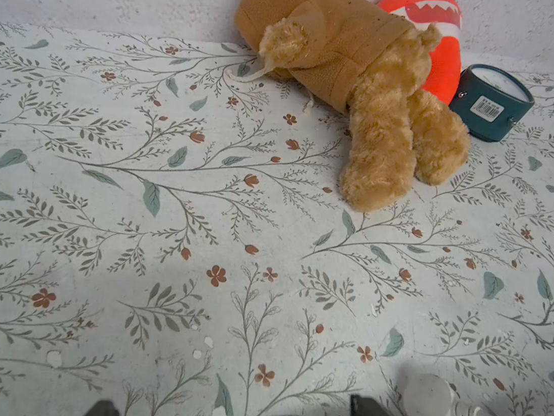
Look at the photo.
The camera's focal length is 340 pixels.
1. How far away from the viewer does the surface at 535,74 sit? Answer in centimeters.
It's about 60.7 centimeters away.
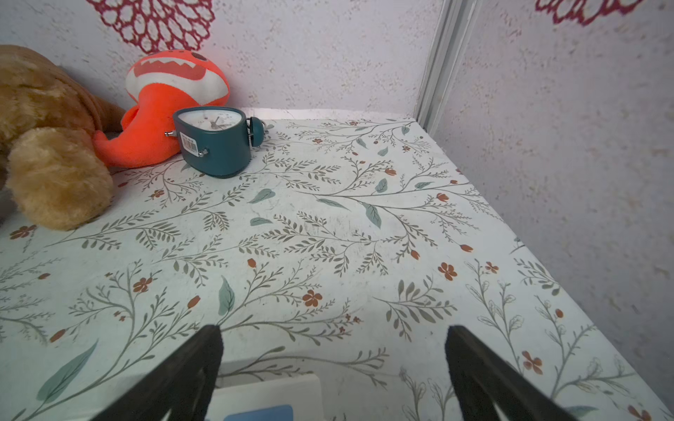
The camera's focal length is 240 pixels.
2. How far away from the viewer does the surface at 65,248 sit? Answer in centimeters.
It's about 21.4 centimeters away.
